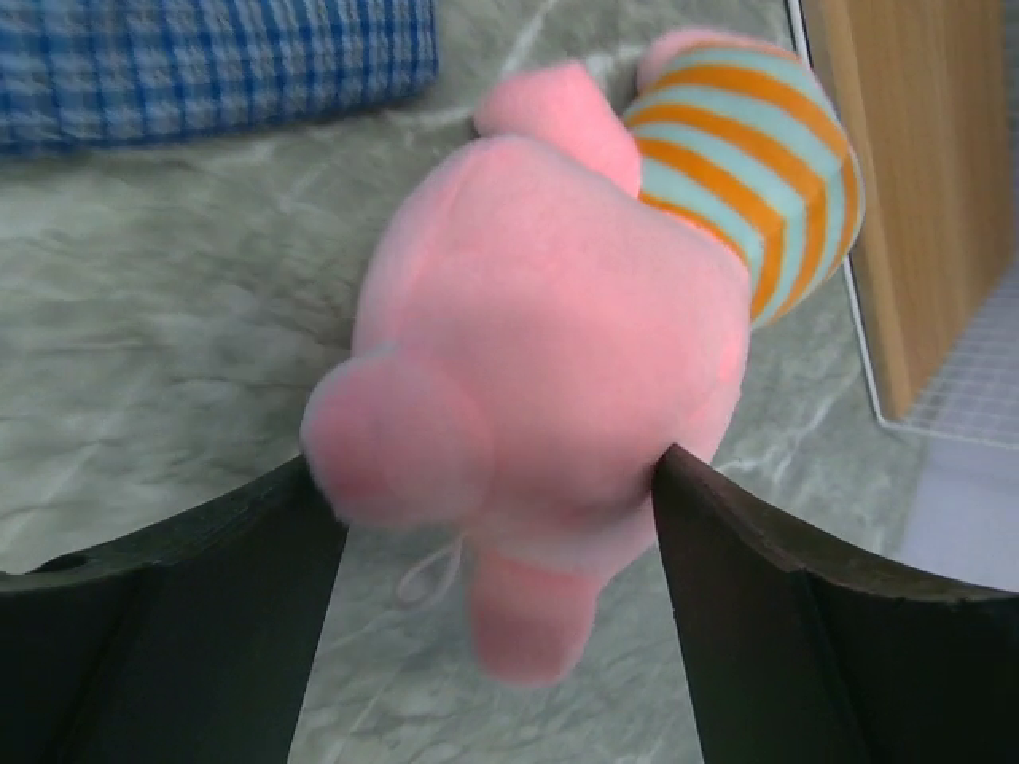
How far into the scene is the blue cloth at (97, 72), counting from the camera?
It's 11.8 cm away.
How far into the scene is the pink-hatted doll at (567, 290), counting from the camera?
It's 12.2 cm away.
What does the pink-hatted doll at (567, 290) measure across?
Maybe 9.1 cm.
